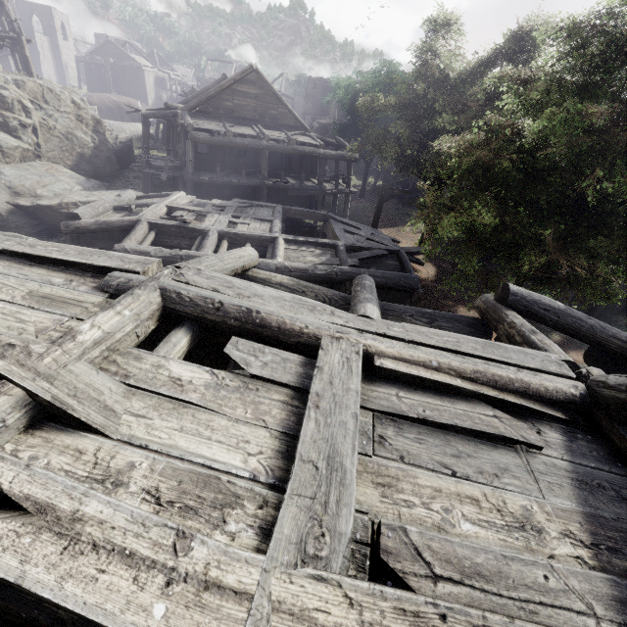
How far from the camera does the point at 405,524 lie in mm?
1708

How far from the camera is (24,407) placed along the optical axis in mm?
1944

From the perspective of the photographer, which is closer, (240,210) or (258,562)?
(258,562)

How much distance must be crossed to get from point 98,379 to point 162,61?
83.0 metres

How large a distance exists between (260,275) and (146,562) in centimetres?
480

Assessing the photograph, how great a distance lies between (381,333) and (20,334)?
3.12m

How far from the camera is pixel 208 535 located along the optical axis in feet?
5.11

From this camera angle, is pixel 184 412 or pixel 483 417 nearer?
pixel 184 412

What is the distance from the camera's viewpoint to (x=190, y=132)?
17891mm

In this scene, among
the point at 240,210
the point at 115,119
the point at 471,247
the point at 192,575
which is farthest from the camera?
the point at 115,119

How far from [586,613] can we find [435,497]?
771 mm

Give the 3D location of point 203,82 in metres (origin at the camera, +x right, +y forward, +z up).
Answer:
(-19.83, 56.41, 41.51)

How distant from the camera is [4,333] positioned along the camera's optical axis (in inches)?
98.4

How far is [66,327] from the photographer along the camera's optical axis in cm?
271

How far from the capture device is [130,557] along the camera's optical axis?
4.47 ft

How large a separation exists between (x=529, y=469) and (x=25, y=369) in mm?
3532

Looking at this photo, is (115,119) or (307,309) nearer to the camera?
(307,309)

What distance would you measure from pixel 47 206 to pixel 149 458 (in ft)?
56.6

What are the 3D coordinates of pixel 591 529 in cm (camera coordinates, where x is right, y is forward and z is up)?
(171, 193, -133)

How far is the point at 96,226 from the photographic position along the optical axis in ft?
33.7

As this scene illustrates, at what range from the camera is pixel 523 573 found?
160cm

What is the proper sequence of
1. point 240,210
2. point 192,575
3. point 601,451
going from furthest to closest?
point 240,210 → point 601,451 → point 192,575

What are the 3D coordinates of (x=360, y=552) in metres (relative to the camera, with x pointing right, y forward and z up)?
(0.24, 1.59, -1.21)
